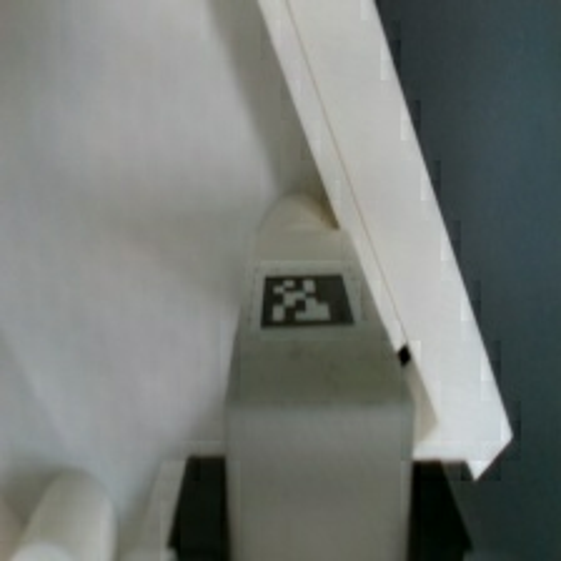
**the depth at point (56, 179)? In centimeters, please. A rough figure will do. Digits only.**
15

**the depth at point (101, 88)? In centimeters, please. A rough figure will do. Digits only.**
14

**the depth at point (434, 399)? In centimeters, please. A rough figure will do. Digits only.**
14

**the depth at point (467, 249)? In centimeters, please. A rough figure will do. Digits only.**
16

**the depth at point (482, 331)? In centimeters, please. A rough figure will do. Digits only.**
17

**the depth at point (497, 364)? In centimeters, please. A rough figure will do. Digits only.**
17

